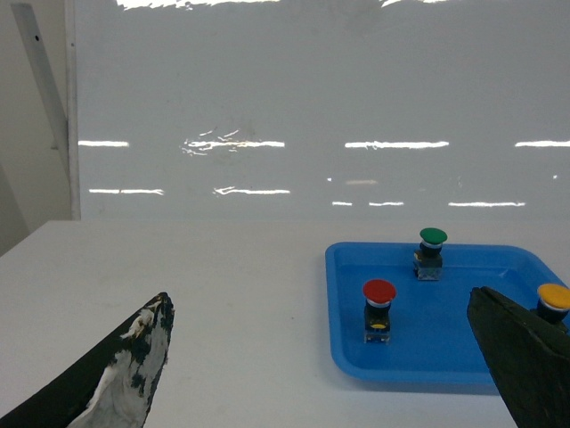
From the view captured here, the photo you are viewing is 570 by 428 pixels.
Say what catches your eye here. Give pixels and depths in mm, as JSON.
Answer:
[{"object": "red button", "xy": [378, 292], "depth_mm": 411}]

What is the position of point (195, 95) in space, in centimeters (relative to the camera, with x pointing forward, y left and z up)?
(71.5, 19.2, 25.5)

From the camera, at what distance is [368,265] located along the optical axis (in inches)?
22.79

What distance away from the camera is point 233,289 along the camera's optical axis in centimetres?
54.1

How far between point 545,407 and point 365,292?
340 millimetres

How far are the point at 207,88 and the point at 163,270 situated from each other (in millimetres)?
369

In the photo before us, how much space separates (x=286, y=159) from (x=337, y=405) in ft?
1.569

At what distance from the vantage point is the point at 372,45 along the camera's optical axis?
0.691m

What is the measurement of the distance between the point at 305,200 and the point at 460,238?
0.302 m

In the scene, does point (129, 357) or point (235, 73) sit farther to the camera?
point (235, 73)

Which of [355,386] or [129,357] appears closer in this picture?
[129,357]

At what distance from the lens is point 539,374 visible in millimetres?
78

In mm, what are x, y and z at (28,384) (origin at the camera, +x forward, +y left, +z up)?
(403, 294, -180)

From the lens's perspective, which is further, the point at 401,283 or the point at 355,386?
the point at 401,283

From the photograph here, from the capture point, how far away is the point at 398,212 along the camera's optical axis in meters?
0.731

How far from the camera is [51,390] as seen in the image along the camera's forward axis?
64 millimetres

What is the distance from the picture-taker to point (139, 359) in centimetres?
7.9

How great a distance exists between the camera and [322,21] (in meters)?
0.688
